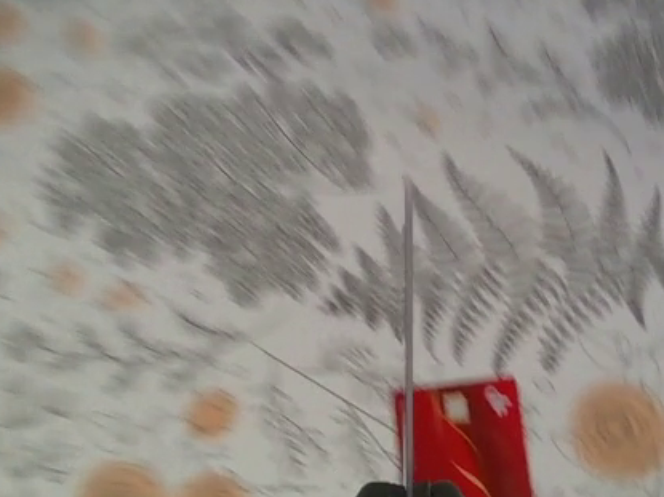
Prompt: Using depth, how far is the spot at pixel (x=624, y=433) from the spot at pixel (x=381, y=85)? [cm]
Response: 18.8

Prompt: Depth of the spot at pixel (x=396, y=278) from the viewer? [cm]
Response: 30.2

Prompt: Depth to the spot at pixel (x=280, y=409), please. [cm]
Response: 29.7

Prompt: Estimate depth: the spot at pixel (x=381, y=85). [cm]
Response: 32.1

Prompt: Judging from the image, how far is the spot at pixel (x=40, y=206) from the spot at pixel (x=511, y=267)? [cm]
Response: 21.7

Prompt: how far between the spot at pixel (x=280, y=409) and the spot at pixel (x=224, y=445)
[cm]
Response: 2.8

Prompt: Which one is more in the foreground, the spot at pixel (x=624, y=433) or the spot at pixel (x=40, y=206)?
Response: spot at pixel (x=624, y=433)

